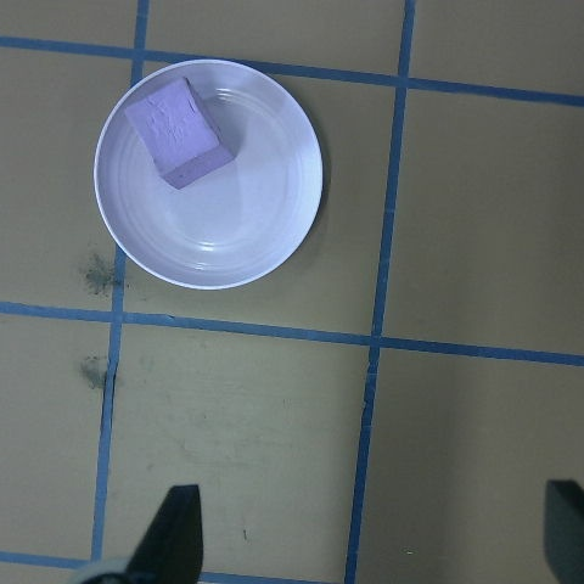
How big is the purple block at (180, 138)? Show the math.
Actual size ≈ 7.8 cm
Endpoints: (154, 91), (202, 176)
Size in the image = √((202 - 154)² + (176 - 91)²) = 98 px
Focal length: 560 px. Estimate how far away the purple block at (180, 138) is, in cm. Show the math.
Depth = focal length · actual size / size in the image = 560 · 7.8 / 98 = 44.6 cm
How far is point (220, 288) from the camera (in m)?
0.52
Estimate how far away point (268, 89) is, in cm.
49.5
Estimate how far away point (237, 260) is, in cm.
51.1
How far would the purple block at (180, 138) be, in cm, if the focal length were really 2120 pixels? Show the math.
Depth = focal length · actual size / size in the image = 2120 · 7.8 / 98 = 168.7 cm
